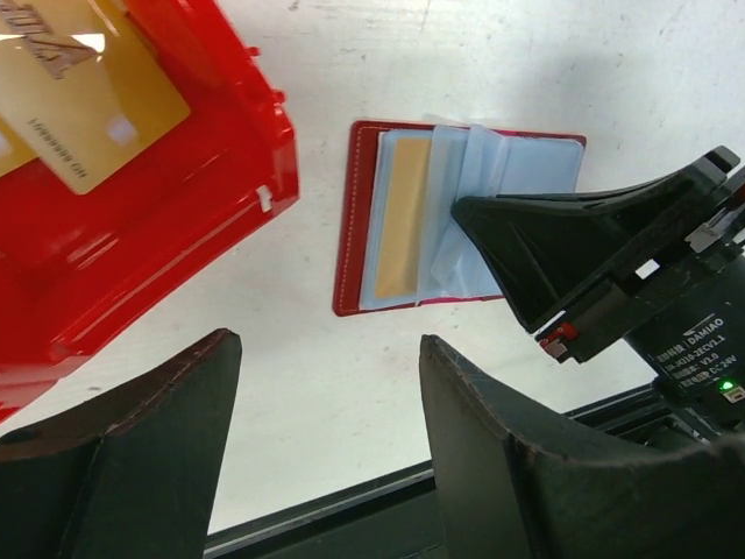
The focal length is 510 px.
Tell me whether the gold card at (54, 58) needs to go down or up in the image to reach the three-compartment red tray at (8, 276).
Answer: Down.
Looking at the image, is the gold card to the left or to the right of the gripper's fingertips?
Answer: Left.
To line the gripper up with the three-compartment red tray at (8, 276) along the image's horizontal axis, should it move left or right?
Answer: Left.
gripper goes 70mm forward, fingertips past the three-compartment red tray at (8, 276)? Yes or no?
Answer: Yes.
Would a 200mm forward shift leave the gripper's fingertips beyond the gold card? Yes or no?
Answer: Yes.
